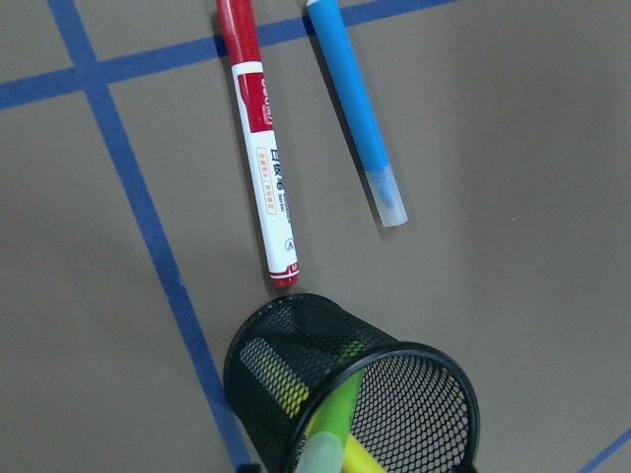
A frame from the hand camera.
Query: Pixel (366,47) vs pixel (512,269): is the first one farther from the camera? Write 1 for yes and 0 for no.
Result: 0
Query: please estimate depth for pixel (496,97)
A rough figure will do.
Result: about 0.30 metres
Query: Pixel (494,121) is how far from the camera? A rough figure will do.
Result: about 0.30 metres
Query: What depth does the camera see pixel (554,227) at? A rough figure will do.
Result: about 0.34 metres
